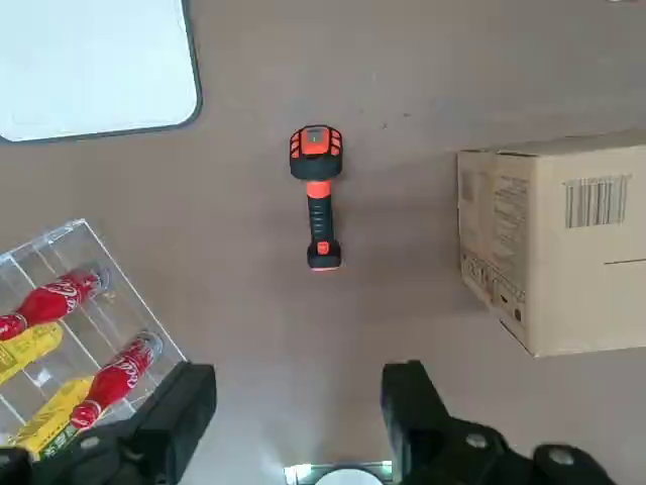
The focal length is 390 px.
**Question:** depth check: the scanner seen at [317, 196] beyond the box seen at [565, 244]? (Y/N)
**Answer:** Y

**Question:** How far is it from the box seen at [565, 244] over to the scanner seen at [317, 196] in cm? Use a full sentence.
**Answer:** In the real scene, the box seen at [565, 244] and the scanner seen at [317, 196] are separated by 28.6 centimeters, point to point.

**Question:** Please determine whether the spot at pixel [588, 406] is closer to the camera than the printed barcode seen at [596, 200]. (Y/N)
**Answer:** N

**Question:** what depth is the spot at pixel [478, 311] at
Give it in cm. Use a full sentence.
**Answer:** The spot at pixel [478, 311] appears at a camera distance of 63.4 centimeters.

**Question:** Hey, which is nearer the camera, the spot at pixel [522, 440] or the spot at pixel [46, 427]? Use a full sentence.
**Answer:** Depth-wise, of the spot at pixel [522, 440] and the spot at pixel [46, 427], the nearer is the spot at pixel [46, 427].

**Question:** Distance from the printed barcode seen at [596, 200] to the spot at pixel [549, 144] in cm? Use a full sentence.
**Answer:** The direct distance between the spot at pixel [549, 144] and the printed barcode seen at [596, 200] works out to 13.8 centimeters.

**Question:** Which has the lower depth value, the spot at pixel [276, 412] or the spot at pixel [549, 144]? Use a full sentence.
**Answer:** Looking at the spot at pixel [276, 412] and the spot at pixel [549, 144], the camera sits closer to the spot at pixel [549, 144].

